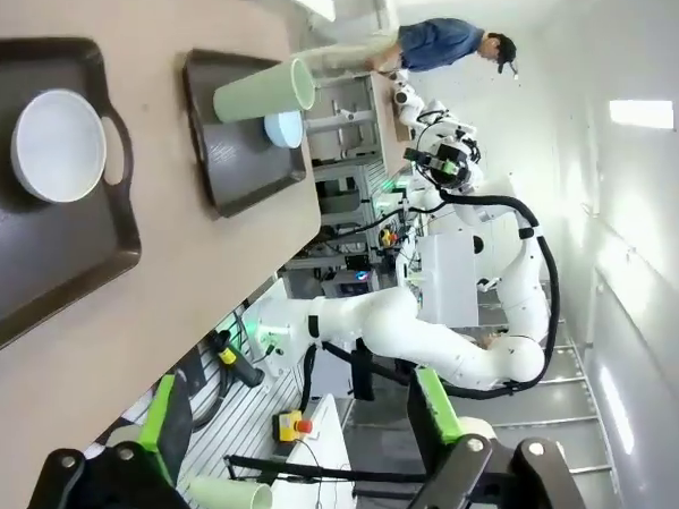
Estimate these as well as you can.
(1) Quick one: depth of the spot at [499, 125], in feet? Digits only.
Solution: 14.3
(2) Let me know the depth of the spot at [584, 104]. Give it in feet. Digits only.
Solution: 12.2
(3) How far does the camera sit from the spot at [570, 157], in feet? Digits only.
Solution: 13.8
(4) What distance is there between the spot at [26, 132] and the spot at [570, 157], in feet? Digits only.
Solution: 16.5
(5) what is distance between the spot at [673, 398] and the spot at [584, 104]
Give it in feet. Digits only.
Solution: 10.1
(6) Relative to the camera, is the spot at [673, 398] farther off than the spot at [629, 125]? Answer yes or no.
Solution: No.
(7) Which one is less deep in the scene, the spot at [26, 132] or the spot at [380, 262]?
Solution: spot at [26, 132]
